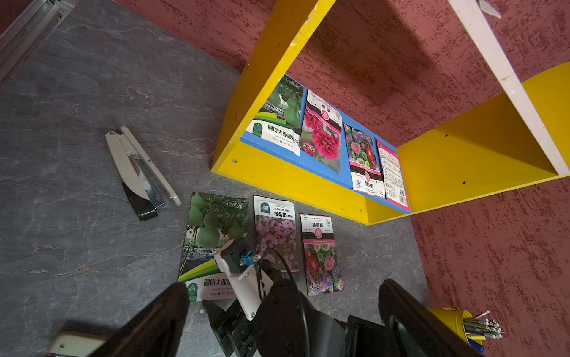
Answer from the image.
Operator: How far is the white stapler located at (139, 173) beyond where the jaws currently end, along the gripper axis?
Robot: 23 centimeters
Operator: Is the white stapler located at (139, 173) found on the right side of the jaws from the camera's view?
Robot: No
